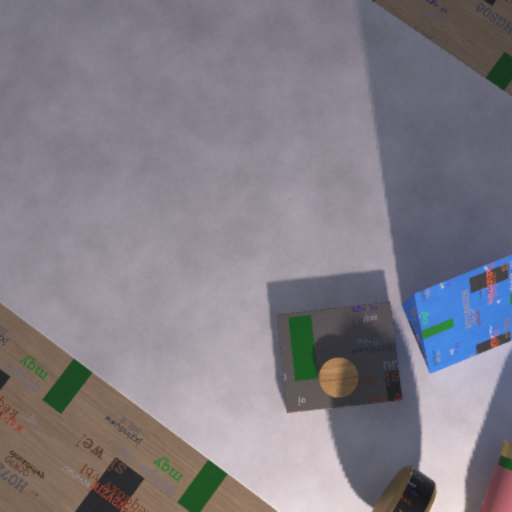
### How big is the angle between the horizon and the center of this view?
80 deg

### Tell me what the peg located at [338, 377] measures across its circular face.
0.040 m

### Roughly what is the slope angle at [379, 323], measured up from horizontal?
0 deg

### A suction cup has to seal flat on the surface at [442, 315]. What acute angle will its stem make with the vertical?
58 deg

